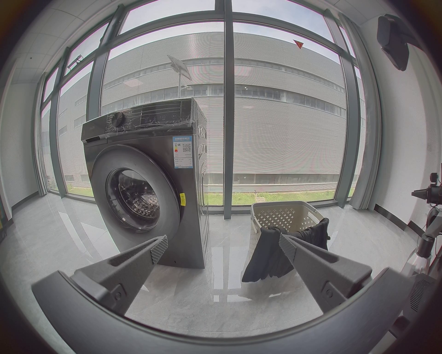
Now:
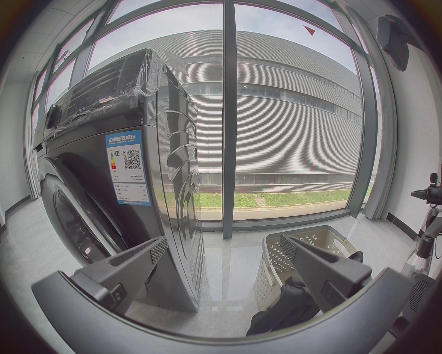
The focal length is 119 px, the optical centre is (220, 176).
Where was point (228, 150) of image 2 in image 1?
[228, 151]
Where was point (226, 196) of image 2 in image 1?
[226, 183]
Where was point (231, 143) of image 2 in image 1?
[230, 144]
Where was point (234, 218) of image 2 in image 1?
[233, 203]
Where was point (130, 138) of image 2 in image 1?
[186, 138]
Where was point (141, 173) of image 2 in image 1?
[190, 153]
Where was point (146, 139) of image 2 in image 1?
[194, 139]
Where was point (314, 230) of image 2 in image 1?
[291, 205]
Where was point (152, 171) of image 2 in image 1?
[195, 153]
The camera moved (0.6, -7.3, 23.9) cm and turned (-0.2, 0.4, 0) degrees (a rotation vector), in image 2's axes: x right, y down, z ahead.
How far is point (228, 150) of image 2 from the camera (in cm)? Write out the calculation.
In image 1: (228, 151)
Lens distortion: small
Without the rotation = (228, 151) rotated by (0.2, -0.4, 0) degrees = (227, 151)
Disparity in x = 227 - 228 = -1 px, too small to triangulate
Estimated depth: about 64.0 cm
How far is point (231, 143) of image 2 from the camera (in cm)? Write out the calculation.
In image 1: (230, 144)
Lens distortion: small
Without the rotation = (230, 144) rotated by (0.2, -0.4, 0) degrees = (229, 144)
Disparity in x = 229 - 231 = -2 px, too small to triangulate
Estimated depth: about 63.0 cm
